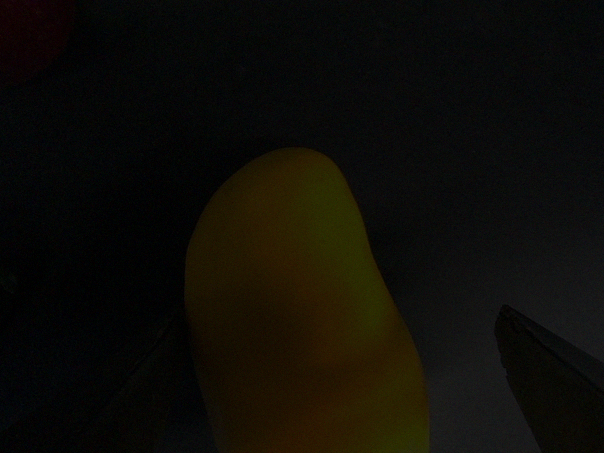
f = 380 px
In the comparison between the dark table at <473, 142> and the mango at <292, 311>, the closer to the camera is the mango.
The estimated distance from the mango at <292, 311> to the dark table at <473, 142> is 4.5 inches.
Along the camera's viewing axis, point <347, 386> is 3.3 inches out.
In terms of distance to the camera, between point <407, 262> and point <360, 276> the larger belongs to point <407, 262>.
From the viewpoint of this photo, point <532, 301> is 5.8 inches away.
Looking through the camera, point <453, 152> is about 6.0 inches away.
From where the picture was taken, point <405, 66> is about 6.1 inches away.
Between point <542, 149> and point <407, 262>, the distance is 3.0 inches.
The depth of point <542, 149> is 6.1 inches.
